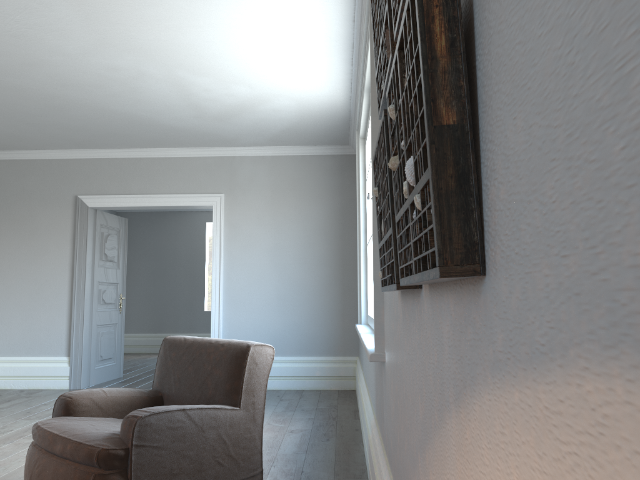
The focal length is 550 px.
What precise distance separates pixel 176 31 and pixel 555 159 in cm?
359

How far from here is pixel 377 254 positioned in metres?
2.41

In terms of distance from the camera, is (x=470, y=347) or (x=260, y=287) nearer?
(x=470, y=347)

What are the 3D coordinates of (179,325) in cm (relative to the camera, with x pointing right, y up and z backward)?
(-262, -166, -1030)

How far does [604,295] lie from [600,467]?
0.39 feet

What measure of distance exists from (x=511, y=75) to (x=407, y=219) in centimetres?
45

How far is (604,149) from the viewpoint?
14.6 inches

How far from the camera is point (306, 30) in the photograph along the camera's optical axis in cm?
361

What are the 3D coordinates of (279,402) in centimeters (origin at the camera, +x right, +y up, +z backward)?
(-40, -161, -539)

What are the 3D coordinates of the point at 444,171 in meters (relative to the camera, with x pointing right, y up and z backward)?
(0.16, 0.08, -0.69)

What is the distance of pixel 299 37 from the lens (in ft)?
12.1

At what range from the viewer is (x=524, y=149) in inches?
21.1

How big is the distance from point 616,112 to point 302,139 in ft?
19.2

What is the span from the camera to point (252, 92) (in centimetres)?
469

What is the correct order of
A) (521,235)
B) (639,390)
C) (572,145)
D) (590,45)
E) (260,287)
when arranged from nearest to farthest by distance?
(639,390) < (590,45) < (572,145) < (521,235) < (260,287)

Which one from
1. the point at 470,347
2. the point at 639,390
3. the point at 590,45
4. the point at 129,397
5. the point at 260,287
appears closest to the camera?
the point at 639,390

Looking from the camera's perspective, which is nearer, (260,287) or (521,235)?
(521,235)

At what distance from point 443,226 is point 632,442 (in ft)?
1.24

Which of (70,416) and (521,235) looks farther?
(70,416)

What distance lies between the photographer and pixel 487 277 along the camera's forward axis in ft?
2.22

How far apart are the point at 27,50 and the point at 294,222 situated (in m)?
3.23

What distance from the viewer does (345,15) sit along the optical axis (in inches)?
135

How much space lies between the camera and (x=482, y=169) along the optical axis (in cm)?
69
